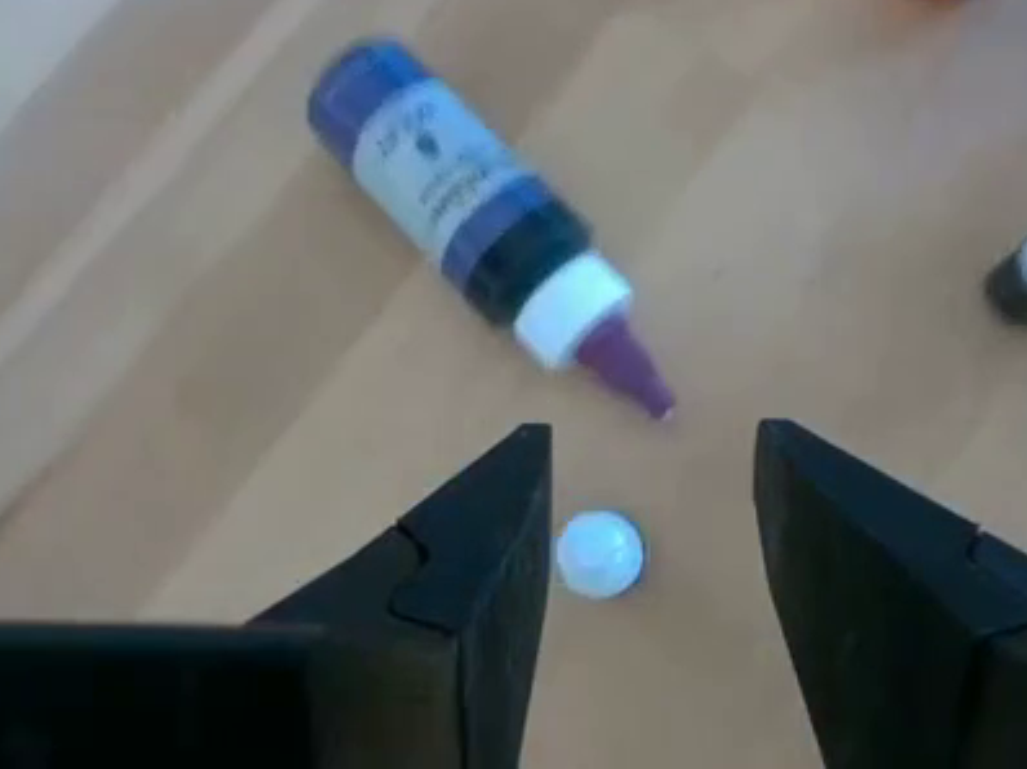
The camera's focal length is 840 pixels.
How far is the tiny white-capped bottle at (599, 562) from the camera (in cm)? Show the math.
True span ≈ 1.7 cm
Opposite edges: (599, 512), (599, 597)
Span in the image = 597 - 512 = 85 px
Depth = focal length × true span / span in the image = 840 × 1.7 / 85 = 16.8 cm
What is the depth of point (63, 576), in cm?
21.9
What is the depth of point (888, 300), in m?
0.21
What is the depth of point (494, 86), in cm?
24.3
